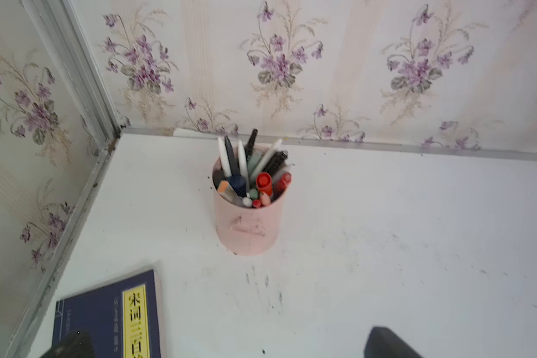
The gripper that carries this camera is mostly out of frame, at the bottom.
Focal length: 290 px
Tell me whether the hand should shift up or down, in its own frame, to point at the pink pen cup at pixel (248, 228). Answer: Down.
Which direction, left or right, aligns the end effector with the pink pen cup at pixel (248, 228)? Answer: Right.
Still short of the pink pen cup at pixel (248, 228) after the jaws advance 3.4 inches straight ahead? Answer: Yes.
